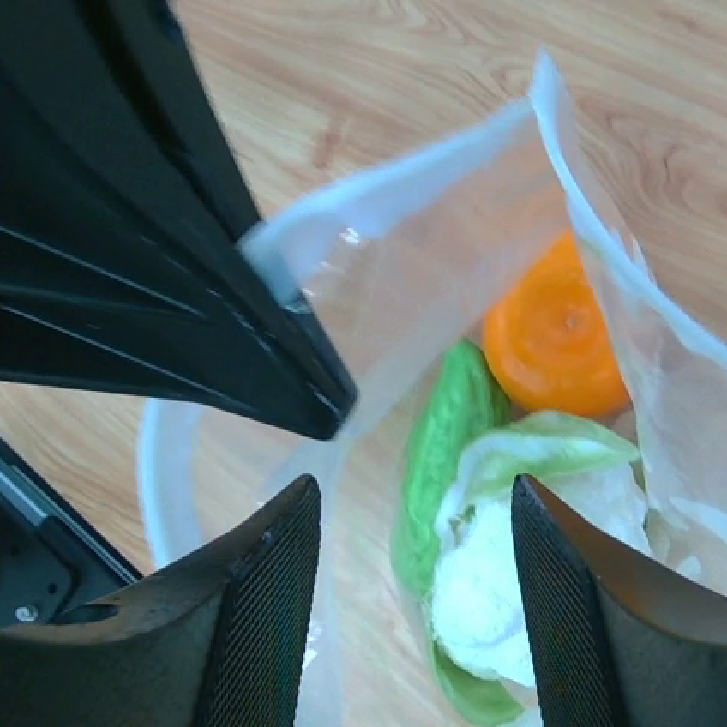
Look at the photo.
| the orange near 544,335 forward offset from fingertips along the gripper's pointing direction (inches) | 5.2 |
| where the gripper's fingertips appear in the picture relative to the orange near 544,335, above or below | below |
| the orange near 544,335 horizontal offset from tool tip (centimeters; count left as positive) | -5.5 |
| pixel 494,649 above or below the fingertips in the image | below |
